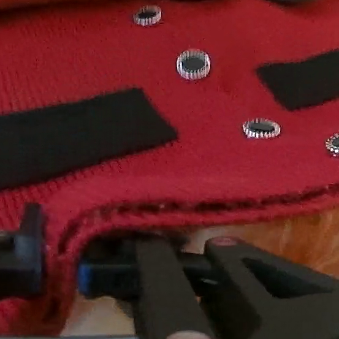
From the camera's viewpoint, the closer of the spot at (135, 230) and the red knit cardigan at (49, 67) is the spot at (135, 230).
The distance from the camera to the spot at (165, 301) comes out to 8 cm.
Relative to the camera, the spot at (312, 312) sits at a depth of 7 cm.
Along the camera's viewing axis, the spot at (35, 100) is 24 cm out.
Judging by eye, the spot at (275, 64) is 30 cm from the camera.
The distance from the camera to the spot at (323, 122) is 27 cm.
